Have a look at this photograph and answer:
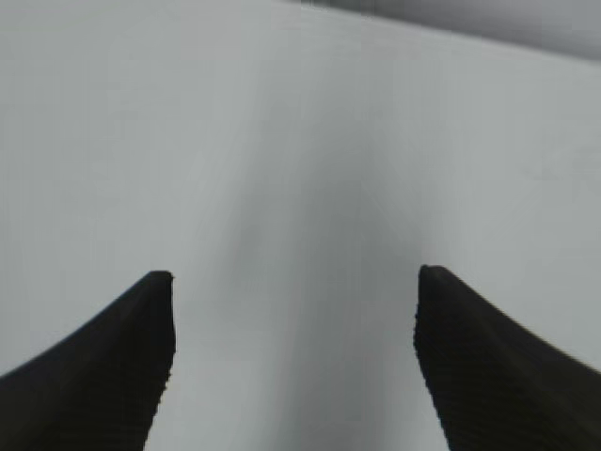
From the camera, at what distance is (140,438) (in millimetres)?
100

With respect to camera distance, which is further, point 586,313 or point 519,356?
point 586,313

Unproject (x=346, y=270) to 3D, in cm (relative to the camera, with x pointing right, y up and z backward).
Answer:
(2.6, -2.6, -26.5)

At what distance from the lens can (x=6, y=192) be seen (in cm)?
25.7

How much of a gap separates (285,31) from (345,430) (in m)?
0.24

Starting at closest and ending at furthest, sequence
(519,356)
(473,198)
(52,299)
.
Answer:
(519,356)
(52,299)
(473,198)

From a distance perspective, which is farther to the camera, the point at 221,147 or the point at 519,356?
the point at 221,147

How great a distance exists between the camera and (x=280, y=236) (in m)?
0.27

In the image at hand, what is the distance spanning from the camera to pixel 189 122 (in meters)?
0.27

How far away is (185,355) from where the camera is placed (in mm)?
249

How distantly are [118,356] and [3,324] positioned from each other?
0.654ft

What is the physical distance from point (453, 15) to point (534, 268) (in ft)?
0.58

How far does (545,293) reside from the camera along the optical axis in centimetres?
27.3

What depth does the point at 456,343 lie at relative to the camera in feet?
0.32

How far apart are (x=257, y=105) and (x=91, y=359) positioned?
0.729ft

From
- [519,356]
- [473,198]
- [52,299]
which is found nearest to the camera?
[519,356]

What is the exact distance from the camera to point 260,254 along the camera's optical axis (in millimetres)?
263

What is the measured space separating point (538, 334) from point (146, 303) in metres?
0.24

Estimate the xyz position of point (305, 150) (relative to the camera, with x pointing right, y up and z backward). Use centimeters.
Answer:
(0.3, 4.5, -27.7)

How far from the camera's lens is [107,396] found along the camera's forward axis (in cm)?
8.2

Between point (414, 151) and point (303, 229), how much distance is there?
0.09m

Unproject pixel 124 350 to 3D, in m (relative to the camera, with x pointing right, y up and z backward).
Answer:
(-0.033, -0.024, -0.089)
